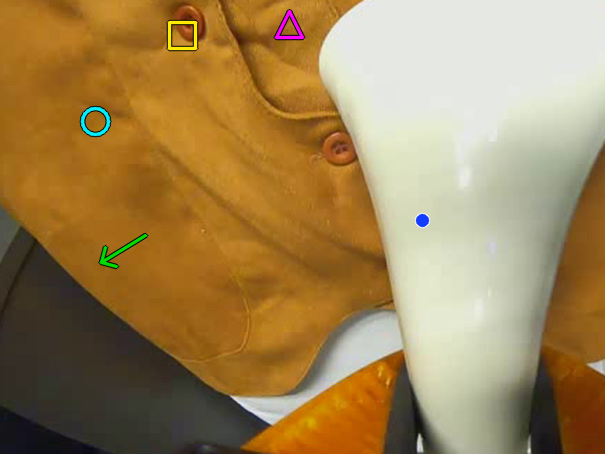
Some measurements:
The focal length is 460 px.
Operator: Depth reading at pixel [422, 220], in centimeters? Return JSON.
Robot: {"result_cm": 11.8}
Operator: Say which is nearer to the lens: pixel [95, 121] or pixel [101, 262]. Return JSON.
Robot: {"result": "pixel [95, 121]"}
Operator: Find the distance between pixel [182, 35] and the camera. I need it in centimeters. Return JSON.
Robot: {"result_cm": 16.7}
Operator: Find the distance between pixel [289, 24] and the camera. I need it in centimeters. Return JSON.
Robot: {"result_cm": 15.2}
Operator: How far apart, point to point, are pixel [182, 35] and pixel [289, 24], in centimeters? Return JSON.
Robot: {"result_cm": 4.7}
